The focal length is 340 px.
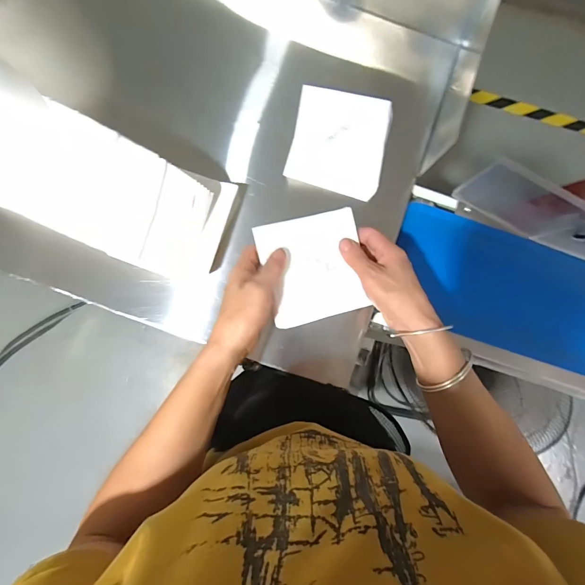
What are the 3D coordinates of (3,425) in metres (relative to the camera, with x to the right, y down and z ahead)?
(-1.133, 0.519, 1.325)

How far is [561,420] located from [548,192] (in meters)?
0.73

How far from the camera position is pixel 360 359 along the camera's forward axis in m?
1.22

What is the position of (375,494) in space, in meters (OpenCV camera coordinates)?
(0.055, 0.135, 0.226)

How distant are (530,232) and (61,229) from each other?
0.56m

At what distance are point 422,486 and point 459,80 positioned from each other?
1.615ft

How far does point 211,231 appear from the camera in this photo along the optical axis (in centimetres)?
41.0

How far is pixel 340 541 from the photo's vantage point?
0.20 metres

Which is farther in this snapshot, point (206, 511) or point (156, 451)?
point (156, 451)

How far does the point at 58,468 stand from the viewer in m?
1.46

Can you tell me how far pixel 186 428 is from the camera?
0.32 meters

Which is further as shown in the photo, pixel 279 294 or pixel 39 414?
pixel 39 414

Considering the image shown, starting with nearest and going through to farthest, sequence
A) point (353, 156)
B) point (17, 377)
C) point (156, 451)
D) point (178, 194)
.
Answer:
point (156, 451)
point (178, 194)
point (353, 156)
point (17, 377)

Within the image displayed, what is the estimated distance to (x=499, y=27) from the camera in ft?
5.81

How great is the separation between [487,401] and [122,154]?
44.2cm

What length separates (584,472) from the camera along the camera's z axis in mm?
1308

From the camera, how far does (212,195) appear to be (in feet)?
1.31

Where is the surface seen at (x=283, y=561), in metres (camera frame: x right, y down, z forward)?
(-0.005, 0.152, 0.191)

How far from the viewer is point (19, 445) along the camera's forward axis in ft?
4.51

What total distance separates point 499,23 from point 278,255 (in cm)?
223.6

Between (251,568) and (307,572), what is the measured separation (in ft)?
0.10

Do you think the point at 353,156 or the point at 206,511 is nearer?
the point at 206,511

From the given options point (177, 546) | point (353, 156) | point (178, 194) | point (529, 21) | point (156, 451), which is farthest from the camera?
point (529, 21)
